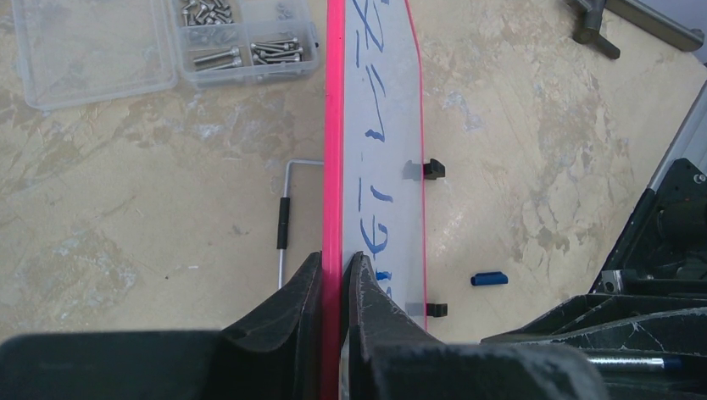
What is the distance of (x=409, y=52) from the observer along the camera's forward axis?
31.4 cm

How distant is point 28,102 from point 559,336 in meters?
0.473

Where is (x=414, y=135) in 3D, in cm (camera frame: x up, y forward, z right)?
(5.8, 32.4, 5.4)

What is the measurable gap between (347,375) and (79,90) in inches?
15.60

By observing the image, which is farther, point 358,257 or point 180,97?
point 180,97

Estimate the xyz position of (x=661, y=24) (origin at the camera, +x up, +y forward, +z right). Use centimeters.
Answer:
(25.3, 51.4, 44.4)

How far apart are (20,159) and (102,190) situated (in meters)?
0.075

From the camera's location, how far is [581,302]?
0.708 ft

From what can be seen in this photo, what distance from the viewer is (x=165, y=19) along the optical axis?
1.256 feet

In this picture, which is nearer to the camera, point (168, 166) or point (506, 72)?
point (168, 166)

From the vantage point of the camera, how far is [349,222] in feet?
0.451

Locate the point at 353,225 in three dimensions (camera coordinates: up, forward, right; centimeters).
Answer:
(-1.0, 14.3, 0.0)

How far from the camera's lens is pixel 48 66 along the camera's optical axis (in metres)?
0.354

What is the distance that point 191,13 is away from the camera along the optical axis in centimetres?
38.4

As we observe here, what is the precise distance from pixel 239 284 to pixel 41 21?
323 millimetres

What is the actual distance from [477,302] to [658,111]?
1.310 ft

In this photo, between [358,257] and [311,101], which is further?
[311,101]

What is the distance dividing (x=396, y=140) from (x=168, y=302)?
0.265 meters

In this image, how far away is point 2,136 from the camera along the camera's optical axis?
1.106 ft

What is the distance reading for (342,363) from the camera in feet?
0.363

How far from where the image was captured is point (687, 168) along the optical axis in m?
0.495

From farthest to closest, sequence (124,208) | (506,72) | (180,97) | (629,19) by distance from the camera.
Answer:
(629,19) → (506,72) → (180,97) → (124,208)

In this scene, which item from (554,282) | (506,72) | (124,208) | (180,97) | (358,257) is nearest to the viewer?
(358,257)
